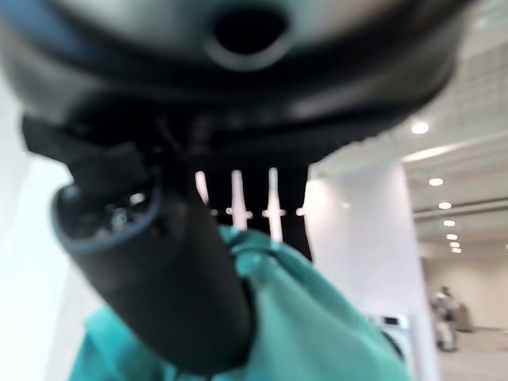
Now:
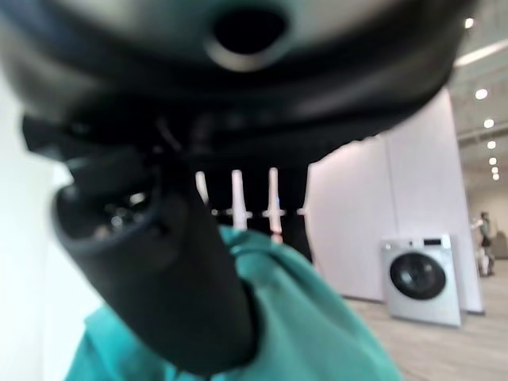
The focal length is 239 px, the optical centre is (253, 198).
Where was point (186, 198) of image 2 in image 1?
on the gripper
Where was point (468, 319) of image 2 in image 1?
out of view
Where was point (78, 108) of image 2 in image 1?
on the gripper
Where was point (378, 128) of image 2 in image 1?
on the gripper
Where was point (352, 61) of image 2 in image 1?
on the gripper
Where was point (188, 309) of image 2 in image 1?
on the gripper
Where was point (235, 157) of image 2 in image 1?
on the gripper
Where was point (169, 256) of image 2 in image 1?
on the gripper
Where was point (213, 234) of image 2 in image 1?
on the gripper
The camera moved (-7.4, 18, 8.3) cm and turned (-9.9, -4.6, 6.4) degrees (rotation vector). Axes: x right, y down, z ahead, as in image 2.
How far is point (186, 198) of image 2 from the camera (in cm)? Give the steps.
In image 1: it moves with the camera, so can't triangulate
Estimated depth ≈ 6.1 cm
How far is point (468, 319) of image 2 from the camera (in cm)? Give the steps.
In image 1: out of view, so can't triangulate
Estimated depth ≈ 160.6 cm
